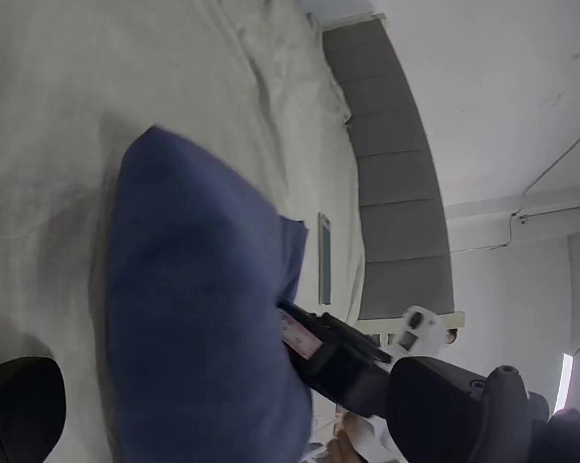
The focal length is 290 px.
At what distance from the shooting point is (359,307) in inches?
30.41

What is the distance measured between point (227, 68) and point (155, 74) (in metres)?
0.102

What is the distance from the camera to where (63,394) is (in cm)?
6.2

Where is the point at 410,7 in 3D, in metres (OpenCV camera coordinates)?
(0.603, -0.965, 0.983)

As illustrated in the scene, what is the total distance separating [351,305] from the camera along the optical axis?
728mm

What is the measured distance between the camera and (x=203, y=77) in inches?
7.26

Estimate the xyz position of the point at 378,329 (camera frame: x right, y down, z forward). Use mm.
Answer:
(266, 280, 798)

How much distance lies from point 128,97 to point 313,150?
41.9 cm

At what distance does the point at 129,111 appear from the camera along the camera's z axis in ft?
0.390

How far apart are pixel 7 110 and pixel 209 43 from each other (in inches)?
7.02

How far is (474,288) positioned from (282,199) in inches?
147.52

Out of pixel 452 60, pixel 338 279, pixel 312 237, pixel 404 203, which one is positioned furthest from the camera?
pixel 452 60

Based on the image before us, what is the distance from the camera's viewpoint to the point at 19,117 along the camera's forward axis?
0.064 meters

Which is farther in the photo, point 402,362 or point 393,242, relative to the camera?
point 393,242

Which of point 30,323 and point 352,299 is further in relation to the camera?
point 352,299

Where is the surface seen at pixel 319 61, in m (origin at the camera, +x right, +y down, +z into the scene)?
(0.109, -0.490, 0.754)

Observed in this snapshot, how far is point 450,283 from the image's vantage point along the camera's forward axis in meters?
0.742

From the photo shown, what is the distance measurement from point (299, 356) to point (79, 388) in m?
0.142

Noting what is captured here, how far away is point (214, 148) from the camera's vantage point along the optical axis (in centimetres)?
19.6

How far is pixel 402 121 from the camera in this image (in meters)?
0.863

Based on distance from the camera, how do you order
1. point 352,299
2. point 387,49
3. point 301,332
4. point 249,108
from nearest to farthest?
point 301,332, point 249,108, point 352,299, point 387,49

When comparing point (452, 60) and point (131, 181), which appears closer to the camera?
point (131, 181)

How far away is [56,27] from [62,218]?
0.277ft
